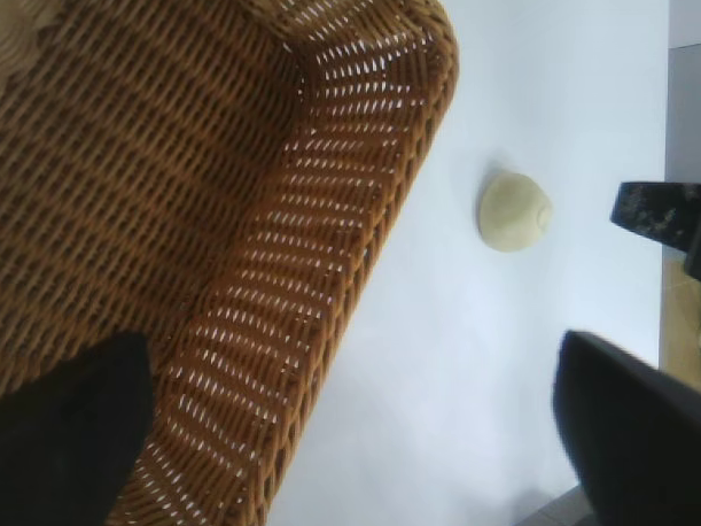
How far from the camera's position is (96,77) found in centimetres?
27.7

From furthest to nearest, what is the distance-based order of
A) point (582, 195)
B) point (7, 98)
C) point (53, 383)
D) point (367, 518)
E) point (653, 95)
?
point (653, 95) > point (582, 195) > point (367, 518) > point (7, 98) > point (53, 383)

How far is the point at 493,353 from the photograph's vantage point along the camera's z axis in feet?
1.749

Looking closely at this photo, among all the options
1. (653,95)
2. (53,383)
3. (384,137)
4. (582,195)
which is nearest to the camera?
(53,383)

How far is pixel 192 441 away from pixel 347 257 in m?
0.113

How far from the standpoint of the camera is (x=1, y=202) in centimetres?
25.8

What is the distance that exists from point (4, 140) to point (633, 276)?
67.4 centimetres

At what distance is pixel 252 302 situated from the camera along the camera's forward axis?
30.2cm

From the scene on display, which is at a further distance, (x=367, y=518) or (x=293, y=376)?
(x=367, y=518)

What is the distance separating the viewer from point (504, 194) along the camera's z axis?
487 mm

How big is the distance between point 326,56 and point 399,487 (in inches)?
12.97

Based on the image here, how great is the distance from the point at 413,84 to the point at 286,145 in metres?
0.082

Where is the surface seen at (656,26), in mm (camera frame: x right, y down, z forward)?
(349, -269, 660)

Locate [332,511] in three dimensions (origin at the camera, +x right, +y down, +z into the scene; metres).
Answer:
(-0.013, 0.175, 0.420)

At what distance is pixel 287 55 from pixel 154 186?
0.360ft

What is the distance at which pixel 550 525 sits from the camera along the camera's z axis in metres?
0.614

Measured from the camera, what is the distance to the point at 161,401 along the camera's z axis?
305 mm

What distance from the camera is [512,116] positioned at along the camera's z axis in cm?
50.3

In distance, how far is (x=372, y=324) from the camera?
42.3 cm

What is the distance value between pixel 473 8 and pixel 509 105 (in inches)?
3.50

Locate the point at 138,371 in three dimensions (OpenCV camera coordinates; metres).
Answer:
(-0.042, 0.021, 0.117)

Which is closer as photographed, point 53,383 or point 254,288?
point 53,383

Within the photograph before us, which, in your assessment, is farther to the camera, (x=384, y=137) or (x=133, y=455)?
(x=384, y=137)
